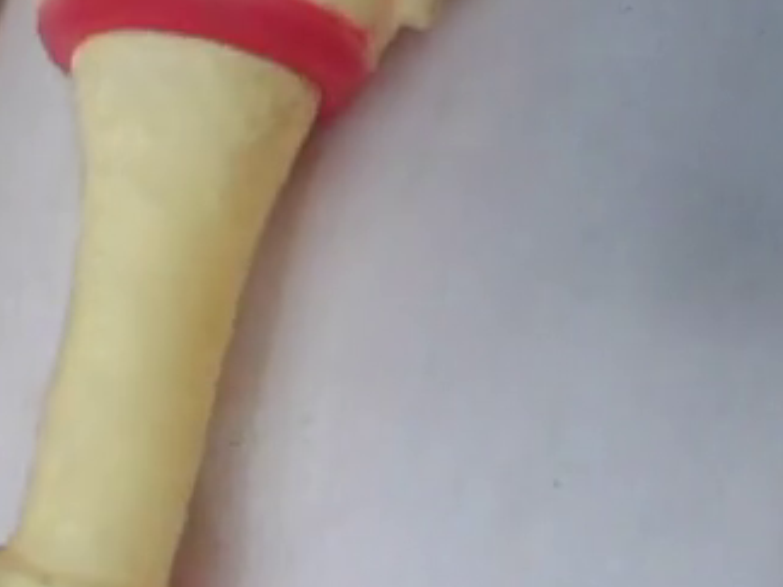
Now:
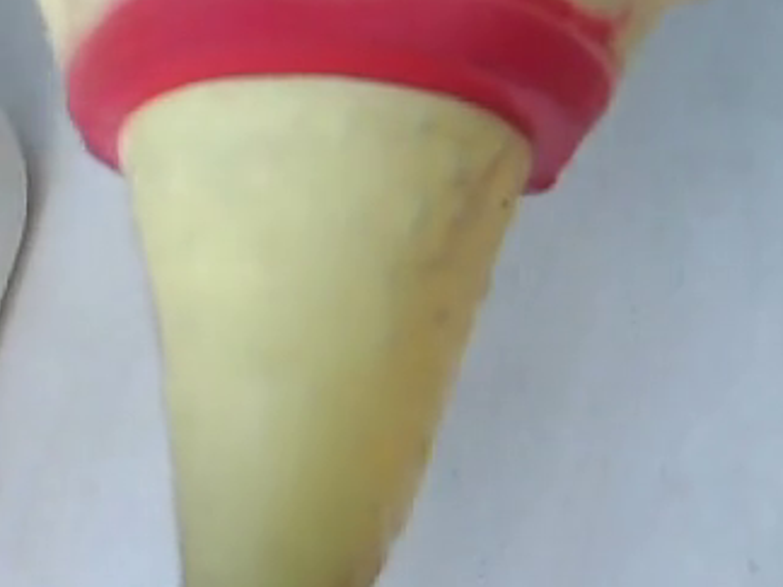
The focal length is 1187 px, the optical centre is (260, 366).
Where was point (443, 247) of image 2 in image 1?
moved
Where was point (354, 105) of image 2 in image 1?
moved
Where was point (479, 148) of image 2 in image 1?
moved
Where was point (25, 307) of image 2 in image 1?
out of view
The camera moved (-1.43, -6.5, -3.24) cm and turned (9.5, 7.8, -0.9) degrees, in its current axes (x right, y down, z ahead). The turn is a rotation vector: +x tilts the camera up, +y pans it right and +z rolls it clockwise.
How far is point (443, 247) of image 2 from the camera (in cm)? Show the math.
Same point in image 1: it moved, so can't triangulate
Estimated depth ≈ 10.0 cm
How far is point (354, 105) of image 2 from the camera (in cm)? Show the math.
Same point in image 1: it moved, so can't triangulate
Estimated depth ≈ 9.6 cm
